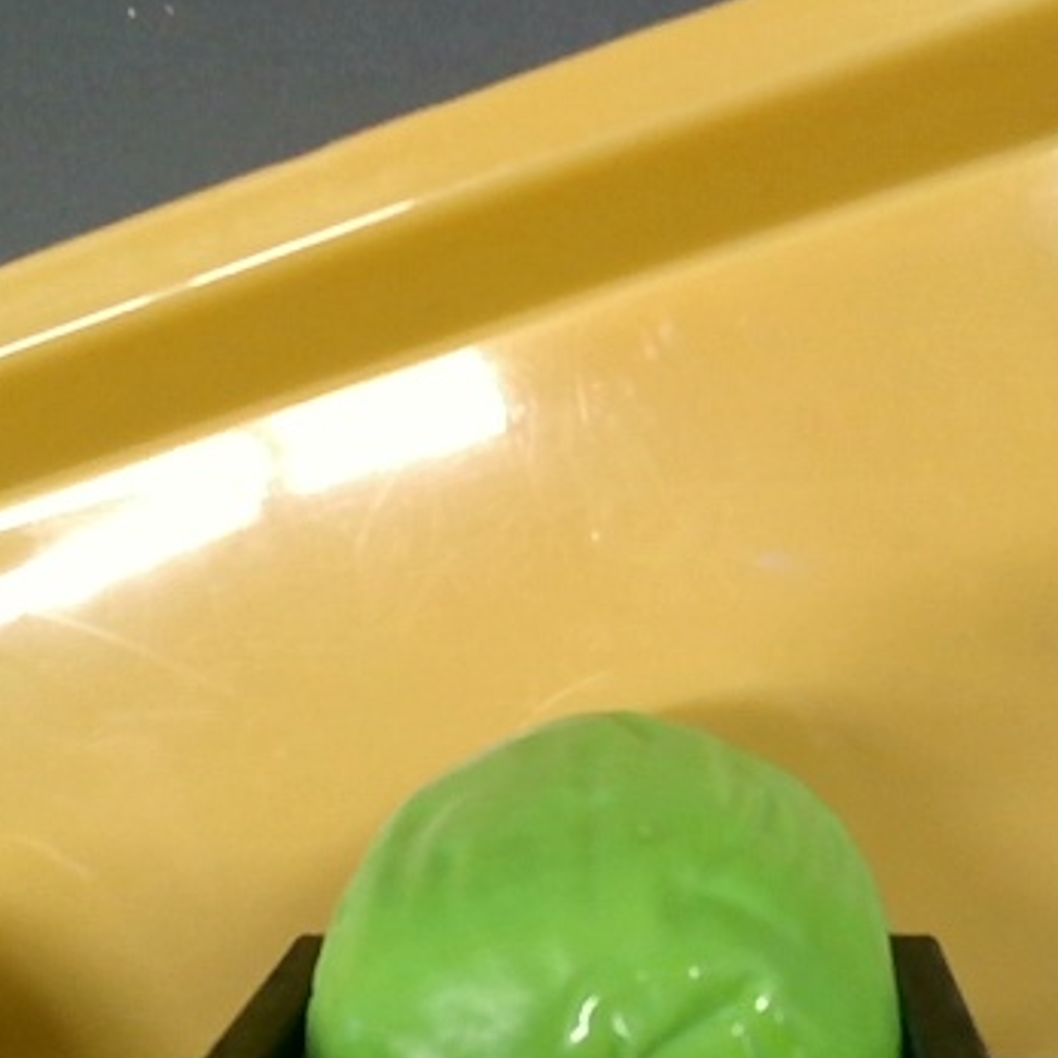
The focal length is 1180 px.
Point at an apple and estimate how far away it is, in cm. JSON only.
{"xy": [596, 986], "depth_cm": 11.0}
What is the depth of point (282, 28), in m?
0.19
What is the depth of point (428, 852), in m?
0.12
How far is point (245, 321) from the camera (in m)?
0.17
